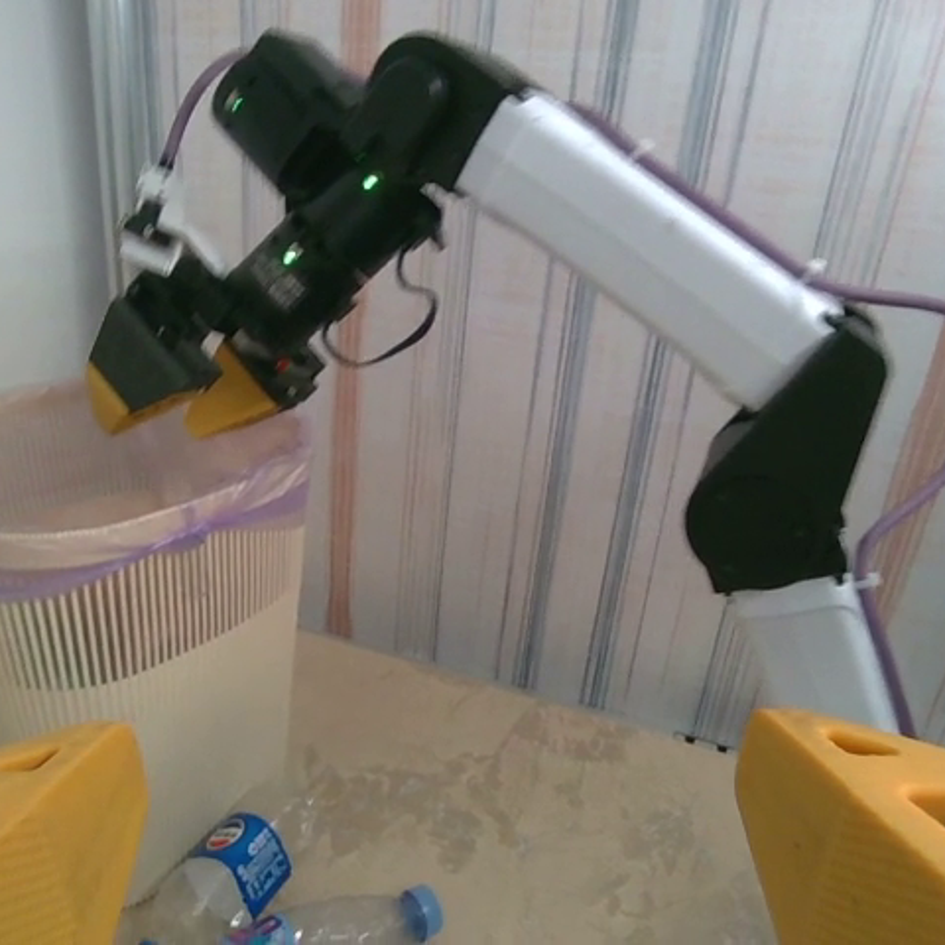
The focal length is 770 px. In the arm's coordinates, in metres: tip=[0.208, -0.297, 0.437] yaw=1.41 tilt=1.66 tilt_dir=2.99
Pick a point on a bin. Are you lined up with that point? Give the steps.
Bin: at (91, 575)
Spot straight below the gripper: below the picture
Error right in the picture ≈ -0.171 m
Error up in the picture ≈ 0.277 m
Picture right, in the arm's axes = (cos(yaw), sin(yaw)) = (cos(1.41), sin(1.41)) = (0.160, 0.987)
Picture up, in the arm's axes = (-sin(yaw), cos(yaw)) = (-0.987, 0.160)
Move = error right × picture right + error up × picture up = -0.171 × (0.160, 0.987) + 0.277 × (-0.987, 0.160) = (-0.301, -0.124) m
Target = tip + move = (0.208, -0.297) + (-0.301, -0.124) = (-0.093, -0.421) m
Distance to move = √((-0.301)² + (-0.124)²) = 0.326 m
Lined up (within 0.02 m)? 0.326 ≥ 0.02, so no
